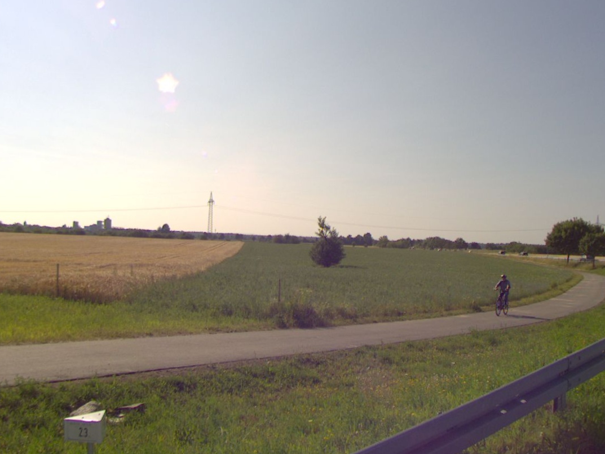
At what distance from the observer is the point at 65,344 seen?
1018 cm

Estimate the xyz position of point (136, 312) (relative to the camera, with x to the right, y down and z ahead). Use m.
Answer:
(-4.88, 2.41, 16.14)

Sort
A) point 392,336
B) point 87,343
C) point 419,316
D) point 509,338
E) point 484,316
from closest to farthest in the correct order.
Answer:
point 87,343 → point 392,336 → point 509,338 → point 419,316 → point 484,316

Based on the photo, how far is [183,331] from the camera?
508 inches

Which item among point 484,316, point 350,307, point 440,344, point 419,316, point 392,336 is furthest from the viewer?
point 484,316

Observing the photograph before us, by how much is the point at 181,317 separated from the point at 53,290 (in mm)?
6098

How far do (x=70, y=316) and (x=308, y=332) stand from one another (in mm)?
6176

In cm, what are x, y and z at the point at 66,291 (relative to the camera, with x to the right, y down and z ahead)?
(-793, 209, 1827)

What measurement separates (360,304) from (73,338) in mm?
11870

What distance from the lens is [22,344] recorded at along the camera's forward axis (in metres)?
9.73

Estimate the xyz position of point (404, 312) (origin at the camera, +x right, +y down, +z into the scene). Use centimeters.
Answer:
(391, 316, 2176)

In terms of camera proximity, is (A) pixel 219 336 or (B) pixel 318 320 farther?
(B) pixel 318 320

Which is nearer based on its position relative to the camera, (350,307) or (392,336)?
(392,336)

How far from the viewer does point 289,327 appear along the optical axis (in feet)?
50.0

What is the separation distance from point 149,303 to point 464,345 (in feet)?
30.7

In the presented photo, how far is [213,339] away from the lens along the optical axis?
12.0 meters

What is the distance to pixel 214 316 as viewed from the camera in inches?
627

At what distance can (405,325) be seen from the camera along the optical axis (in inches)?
693

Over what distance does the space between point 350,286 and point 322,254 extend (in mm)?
43004

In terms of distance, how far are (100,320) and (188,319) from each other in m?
2.74

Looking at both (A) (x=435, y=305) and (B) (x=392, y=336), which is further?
(A) (x=435, y=305)

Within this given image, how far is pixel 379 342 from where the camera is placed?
12.6 meters

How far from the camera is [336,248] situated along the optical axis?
248 feet
